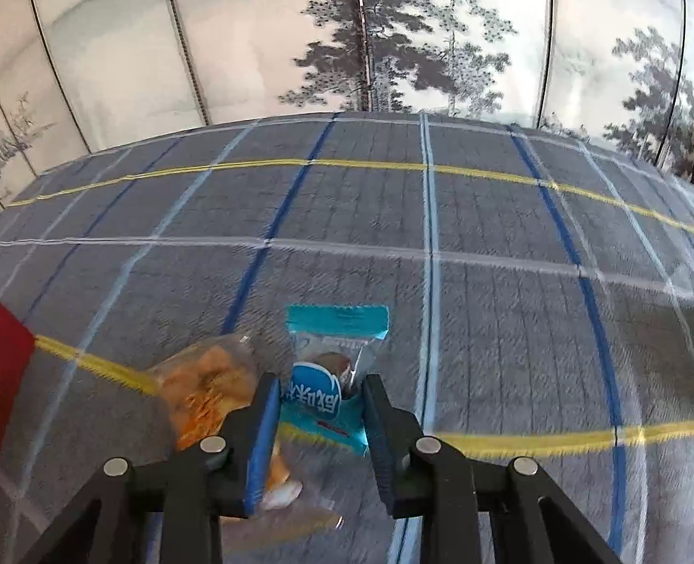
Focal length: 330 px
The 3D distance between the painted folding screen at column 379, row 33 and the blue snack pack at column 326, row 380 comes to 30.8 in.
The straight-line distance between the surface at column 543, row 451 and the surface at column 371, row 346 is 3.7 in.
The picture puts the blue snack pack at column 326, row 380 at a depth of 4.0 in.
The Euclidean distance from the surface at column 228, row 314 to the surface at column 43, row 247 measures 11.0 in.
